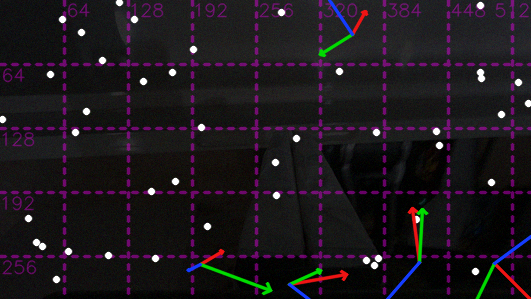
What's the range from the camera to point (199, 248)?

The camera is 0.832 m from point (199, 248).

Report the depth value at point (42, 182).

Around 0.861 m.

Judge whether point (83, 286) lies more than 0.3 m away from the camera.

Yes.

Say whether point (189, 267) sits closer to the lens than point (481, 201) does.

Yes.

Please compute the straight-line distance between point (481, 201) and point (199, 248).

The distance is about 1.043 m.

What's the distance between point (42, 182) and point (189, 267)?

The distance is about 0.571 m.

